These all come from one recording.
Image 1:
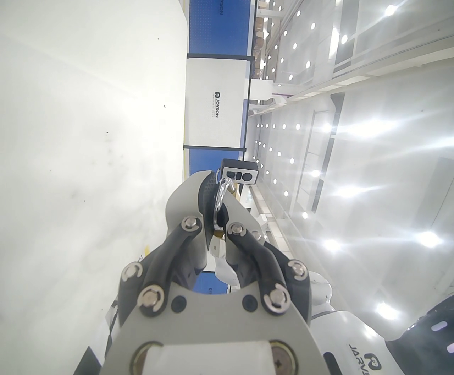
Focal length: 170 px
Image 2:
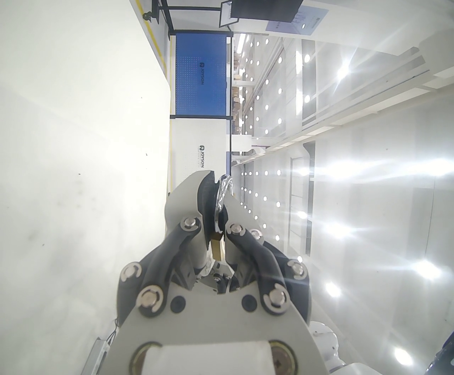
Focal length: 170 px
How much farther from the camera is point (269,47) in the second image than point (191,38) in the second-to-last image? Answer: 2.75 meters
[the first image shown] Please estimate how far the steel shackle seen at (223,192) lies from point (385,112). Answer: 4.74 meters
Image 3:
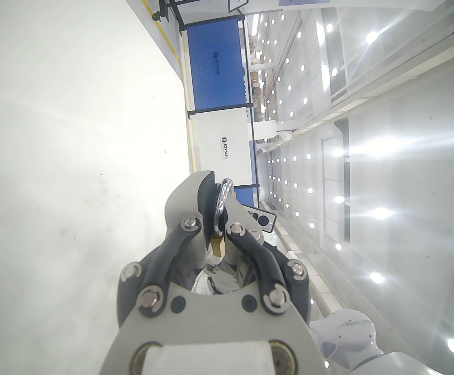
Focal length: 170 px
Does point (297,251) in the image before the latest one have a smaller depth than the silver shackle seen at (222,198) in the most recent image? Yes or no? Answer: No
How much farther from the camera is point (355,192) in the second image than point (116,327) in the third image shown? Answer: 3.41 meters
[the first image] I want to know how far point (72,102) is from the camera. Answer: 0.15 meters
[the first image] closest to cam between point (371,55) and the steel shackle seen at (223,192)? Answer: The steel shackle seen at (223,192)
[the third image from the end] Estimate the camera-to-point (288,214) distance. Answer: 6.14 meters
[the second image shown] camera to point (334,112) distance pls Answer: 3.64 meters
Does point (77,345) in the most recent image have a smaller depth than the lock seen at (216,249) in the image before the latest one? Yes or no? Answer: No
